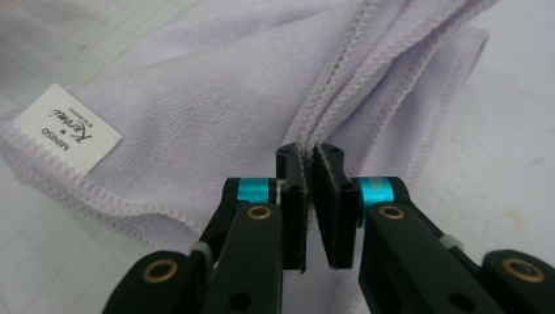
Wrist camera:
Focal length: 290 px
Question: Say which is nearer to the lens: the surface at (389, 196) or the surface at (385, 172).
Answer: The surface at (389, 196).

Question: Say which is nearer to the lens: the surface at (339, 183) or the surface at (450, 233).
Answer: The surface at (339, 183).

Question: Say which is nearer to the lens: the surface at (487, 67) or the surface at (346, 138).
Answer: The surface at (346, 138).

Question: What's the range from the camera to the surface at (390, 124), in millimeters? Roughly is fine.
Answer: 146 mm.

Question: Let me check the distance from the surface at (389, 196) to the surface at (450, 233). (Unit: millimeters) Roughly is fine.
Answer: 67 mm.

